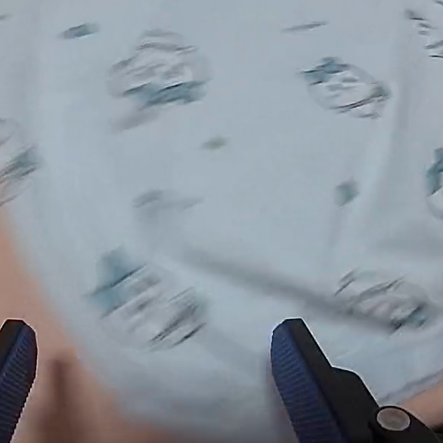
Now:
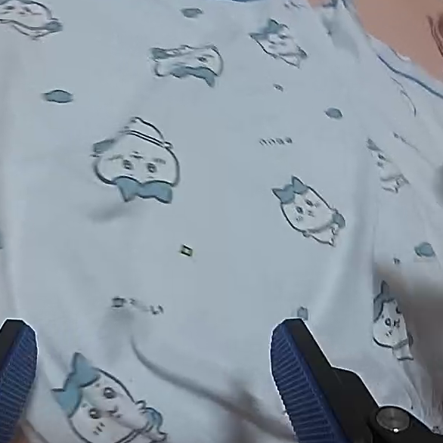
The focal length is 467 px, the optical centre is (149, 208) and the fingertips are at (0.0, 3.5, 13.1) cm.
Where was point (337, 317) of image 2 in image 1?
[388, 190]
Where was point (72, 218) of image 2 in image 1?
[101, 130]
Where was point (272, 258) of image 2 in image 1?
[309, 138]
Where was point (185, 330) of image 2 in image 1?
[225, 215]
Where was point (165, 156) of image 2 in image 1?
[189, 59]
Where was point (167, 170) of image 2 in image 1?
[192, 72]
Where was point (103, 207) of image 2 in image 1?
[131, 116]
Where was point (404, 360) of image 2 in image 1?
out of view
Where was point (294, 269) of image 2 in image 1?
[334, 146]
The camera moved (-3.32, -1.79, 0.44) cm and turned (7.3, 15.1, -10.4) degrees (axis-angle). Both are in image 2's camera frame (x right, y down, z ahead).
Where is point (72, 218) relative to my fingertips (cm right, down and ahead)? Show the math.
In image 1: (101, 130)
Lens distortion: small
Corrected for the turn = (101, 130) rotated by (-7.3, -15.1, 10.4) degrees = (-17, 168)
Disparity in x = -17 - 72 = -89 px
Pixels from centre = -17 - 149 = -166 px
Depth = (focal length * move right - pixels from centre * move ahead) / disparity = (467 * (-3.32) - (-166) * 0.44) / (-89) = (-1550.44 - (-73.04)) / (-89) = -1477.4 / (-89) = 16.6 cm
Right of the camera = (x - centre x) * depth / focal length = (72 - 149) * 16.6 / 467 = -2.7 cm
Down from the camera = (y - centre y) * depth / focal length = (218 - 208) * 16.6 / 467 = 0.4 cm
From the fingertips = (right, down, depth) - fingertips = (-2.7, 0.4, 16.6) - (0.0, 3.5, 13.1) = (-2.7, -3.1, 3.5) cm
Would the fingertips close on that exact spot? no
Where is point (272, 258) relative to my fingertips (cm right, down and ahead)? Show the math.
In image 1: (309, 138)
Lens distortion: small
Corrected for the turn = (309, 138) rotated by (-7.3, -15.1, 10.4) degrees = (184, 217)
Disparity in x = 184 - 272 = -88 px
Pixels from centre = 184 - 149 = 35 px
Depth = (focal length * move right - pixels from centre * move ahead) / disparity = (467 * (-3.32) - 35 * 0.44) / (-88) = (-1550.44 - 15.4) / (-88) = -1565.84 / (-88) = 17.8 cm
Right of the camera = (x - centre x) * depth / focal length = (272 - 149) * 17.8 / 467 = 4.7 cm
Down from the camera = (y - centre y) * depth / focal length = (258 - 208) * 17.8 / 467 = 1.9 cm
From the fingertips = (right, down, depth) - fingertips = (4.7, 1.9, 17.8) - (0.0, 3.5, 13.1) = (4.7, -1.6, 4.7) cm
Would the fingertips close on that exact spot? no
